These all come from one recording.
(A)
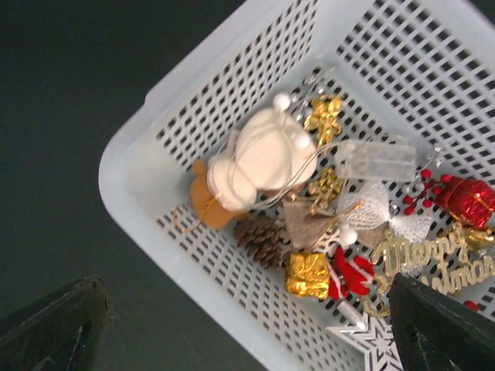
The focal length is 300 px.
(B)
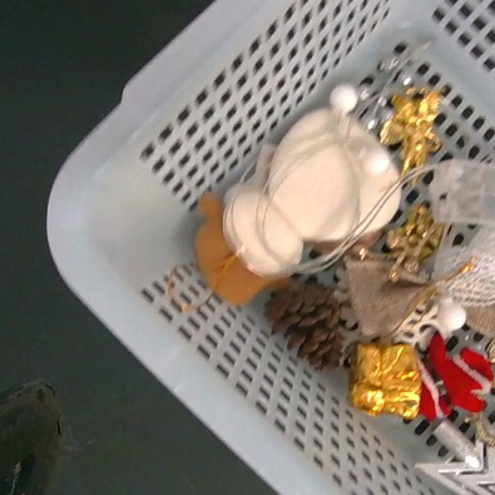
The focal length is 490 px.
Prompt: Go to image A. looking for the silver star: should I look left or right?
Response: Right

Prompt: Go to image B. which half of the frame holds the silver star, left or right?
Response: Right

